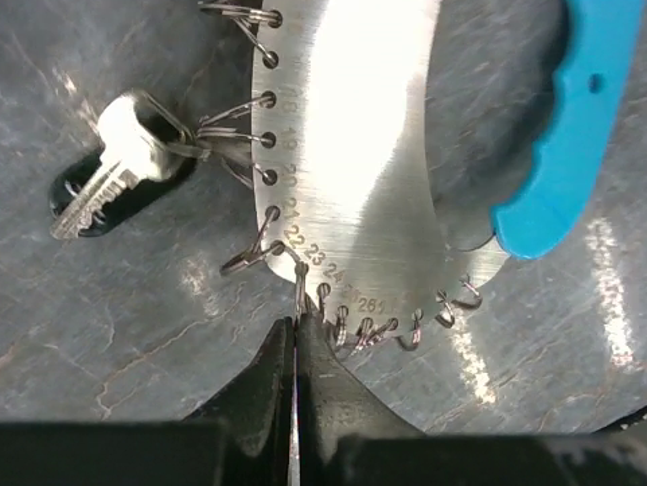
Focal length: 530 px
Looking at this photo, is the spot at (373,24) or the spot at (568,202) farther from where the picture was taken?
(A) the spot at (373,24)
(B) the spot at (568,202)
B
So which is further, the spot at (601,84) or the spot at (144,131)?
(A) the spot at (601,84)
(B) the spot at (144,131)
A
Checking: how far is the spot at (404,2) from my camera right now?
(A) 78 mm
(B) 285 mm
(C) 149 mm
(D) 546 mm
C
Length of the straight line joining the spot at (373,24) and the spot at (327,174)?
(A) 20 mm
(B) 10 mm
(C) 88 mm
(D) 42 mm
D
Judging from the image, how far is the spot at (144,131) from the spot at (568,202)?
(A) 263 mm
(B) 138 mm
(C) 72 mm
B
Kindly provide the distance between the spot at (358,22) and the spot at (601,84).
(A) 156 mm
(B) 89 mm
B
